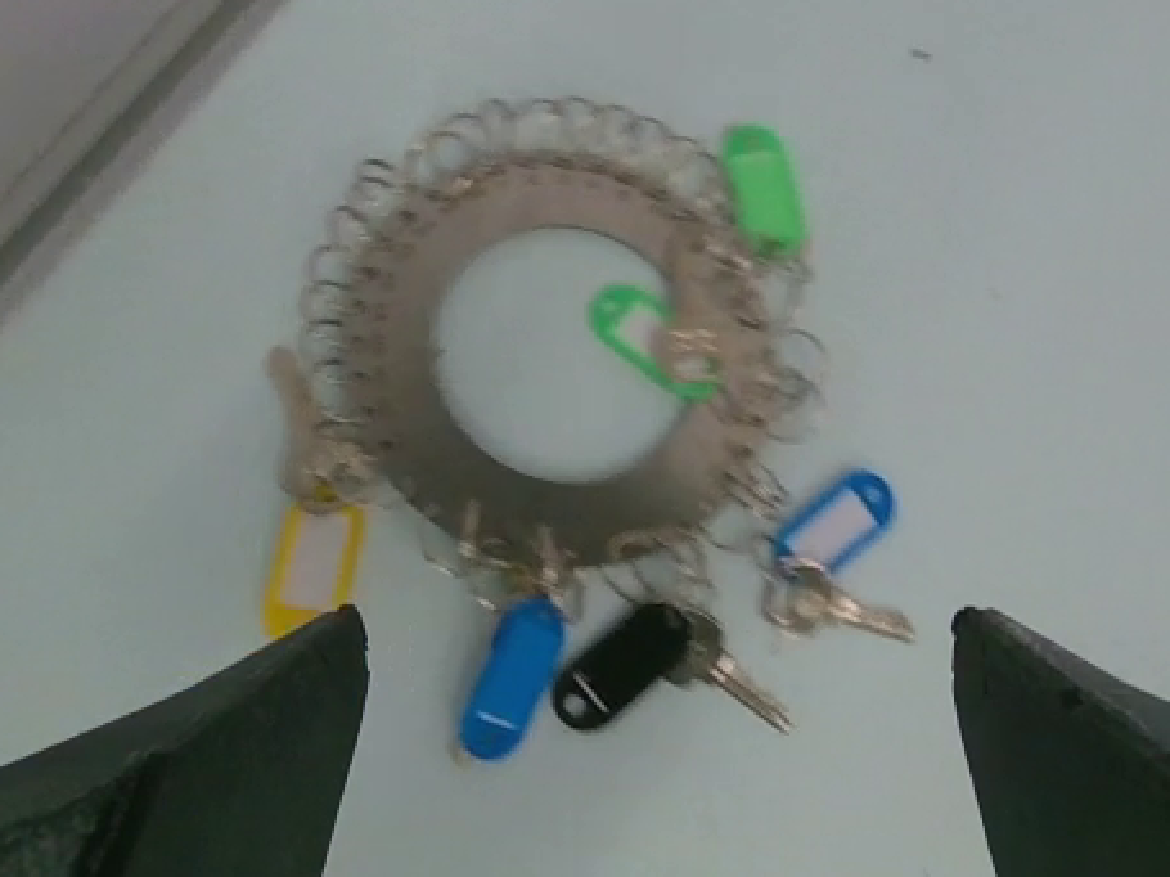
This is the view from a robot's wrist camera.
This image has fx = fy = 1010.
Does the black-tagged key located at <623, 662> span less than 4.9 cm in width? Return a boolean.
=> True
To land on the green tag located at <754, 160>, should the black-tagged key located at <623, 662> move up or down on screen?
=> Up.
